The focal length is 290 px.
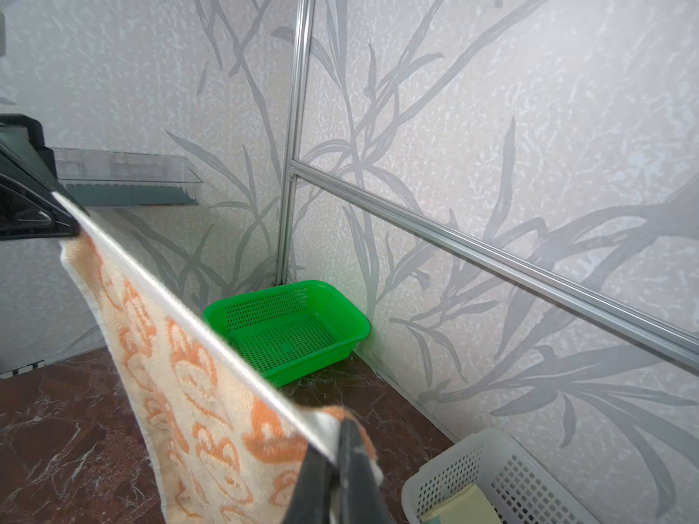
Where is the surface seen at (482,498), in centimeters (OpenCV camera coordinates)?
(22.3, 37.5, 51.3)

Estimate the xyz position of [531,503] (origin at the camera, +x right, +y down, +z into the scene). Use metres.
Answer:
(0.309, 0.387, 0.522)

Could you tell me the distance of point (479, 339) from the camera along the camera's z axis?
0.615 m

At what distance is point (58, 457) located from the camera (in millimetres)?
462

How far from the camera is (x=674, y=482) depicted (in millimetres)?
452

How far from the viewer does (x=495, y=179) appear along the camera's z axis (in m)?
0.541

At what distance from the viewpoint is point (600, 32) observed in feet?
1.379

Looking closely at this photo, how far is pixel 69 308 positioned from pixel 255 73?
699 millimetres

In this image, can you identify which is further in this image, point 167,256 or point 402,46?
point 167,256

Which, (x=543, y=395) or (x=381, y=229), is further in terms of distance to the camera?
(x=381, y=229)

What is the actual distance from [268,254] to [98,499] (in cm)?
69.0

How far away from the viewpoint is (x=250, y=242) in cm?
93.2

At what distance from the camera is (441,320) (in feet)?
2.183

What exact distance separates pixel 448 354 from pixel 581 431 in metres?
0.240

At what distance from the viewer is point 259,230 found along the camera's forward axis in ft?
3.073

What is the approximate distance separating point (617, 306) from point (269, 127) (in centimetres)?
82.7
